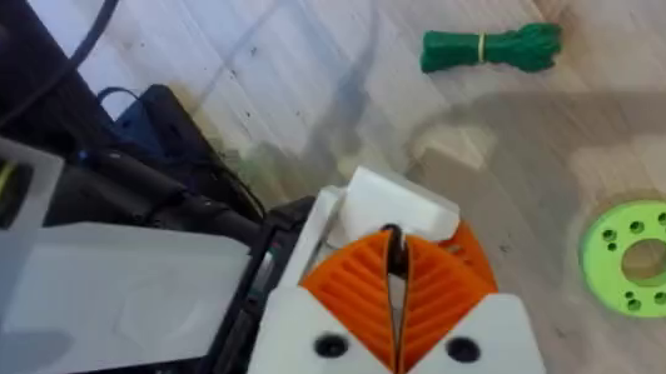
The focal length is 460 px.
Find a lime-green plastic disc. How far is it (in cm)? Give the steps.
Position in the image: (657, 295)
Edges: (649, 202), (649, 317)
Span in the image = 317 - 202 = 115 px
True span ≈ 8.8 cm
Depth = focal length · true span / span in the image = 460 · 8.8 / 115 = 35.2 cm
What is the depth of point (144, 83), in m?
0.422
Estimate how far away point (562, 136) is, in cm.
34.4
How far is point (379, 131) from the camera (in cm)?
37.8
